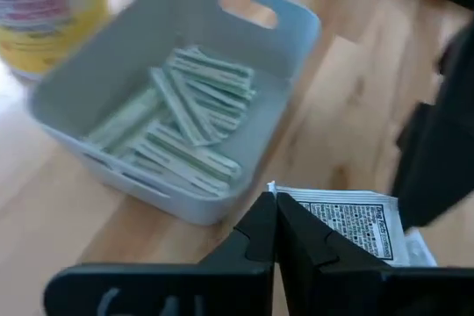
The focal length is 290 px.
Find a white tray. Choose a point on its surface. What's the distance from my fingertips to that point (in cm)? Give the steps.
Where the fingertips would meet: at (278, 209), depth: about 11.0 cm
White tray: at (83, 90), depth: about 20.3 cm
Forward = object depth - fingertip depth = 20.3 - 11.0 = 9.3 cm
Right of the fingertips: about -13.1 cm
Down from the fingertips: about -6.9 cm
Total distance = sqrt(forward^2 + right^2 + down^2) = sqrt(9.3^2 + (-13.1)^2 + (-6.9)^2) = 17.5 cm
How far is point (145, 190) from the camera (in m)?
0.184
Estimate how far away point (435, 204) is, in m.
0.101
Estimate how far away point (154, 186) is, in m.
0.164
